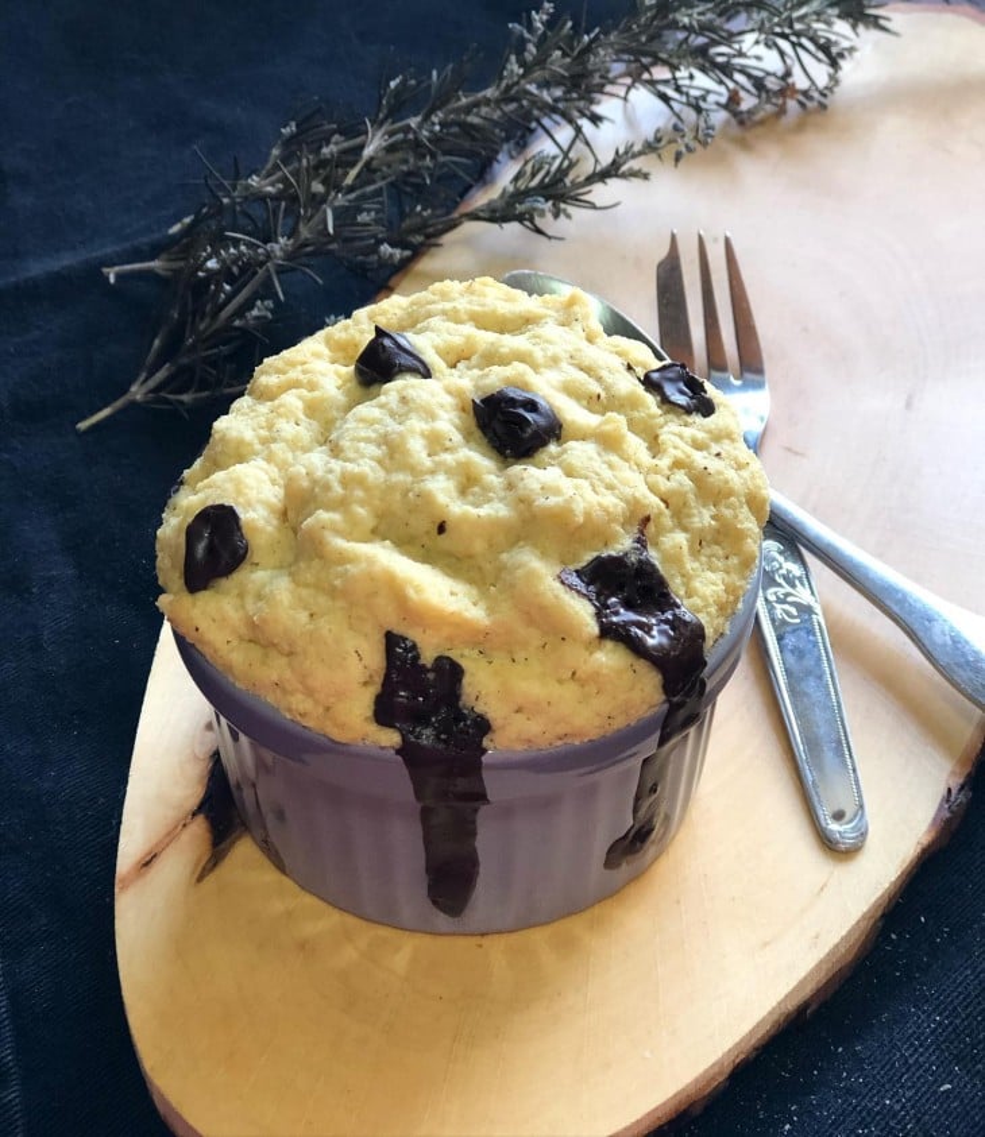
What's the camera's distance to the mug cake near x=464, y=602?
It's about 28.2 cm away.
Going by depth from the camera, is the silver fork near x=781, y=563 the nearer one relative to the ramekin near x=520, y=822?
nope
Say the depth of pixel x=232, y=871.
About 32.1 cm from the camera.
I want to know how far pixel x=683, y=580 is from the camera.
The camera is 29.1 cm from pixel x=683, y=580.
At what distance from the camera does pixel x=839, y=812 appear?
32.5 cm, roughly.
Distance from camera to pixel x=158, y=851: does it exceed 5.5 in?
yep
